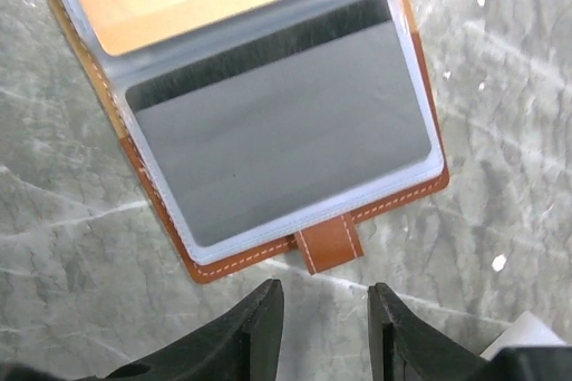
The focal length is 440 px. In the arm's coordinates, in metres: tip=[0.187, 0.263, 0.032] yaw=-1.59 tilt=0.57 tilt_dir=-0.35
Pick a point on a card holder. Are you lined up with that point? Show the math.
Card holder: at (294, 183)
Spot straight below the gripper: (324, 265)
Offset right in the image ≈ -0.011 m
Offset up in the image ≈ 0.033 m
Image right, in the arm's axes = (cos(yaw), sin(yaw)) = (cos(-1.59), sin(-1.59)) = (-0.019, -1.000)
Image up, in the arm's axes = (-sin(yaw), cos(yaw)) = (1.000, -0.019)
Move = offset right * image right + offset up * image up = -0.011 * (-0.019, -1.000) + 0.033 * (1.000, -0.019) = (0.033, 0.010) m
Goal = tip + move = (0.187, 0.263) + (0.033, 0.010) = (0.220, 0.273) m
Distance to move = sqrt(0.033^2 + 0.010^2) = 0.034 m
Lined up (within 0.02 m)? 0.034 >= 0.02, so no
